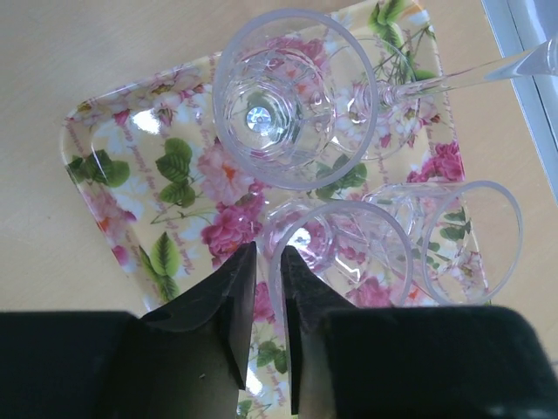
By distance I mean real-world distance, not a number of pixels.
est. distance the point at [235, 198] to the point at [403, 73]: 5.1 in.
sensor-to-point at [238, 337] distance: 3.7 in.
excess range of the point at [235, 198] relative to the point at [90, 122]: 1.3 in.
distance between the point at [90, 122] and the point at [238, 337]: 5.1 in.
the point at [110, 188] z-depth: 6.9 in.
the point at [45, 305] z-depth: 7.0 in.
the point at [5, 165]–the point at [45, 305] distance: 2.9 in.
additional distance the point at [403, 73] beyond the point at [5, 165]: 2.0 in.
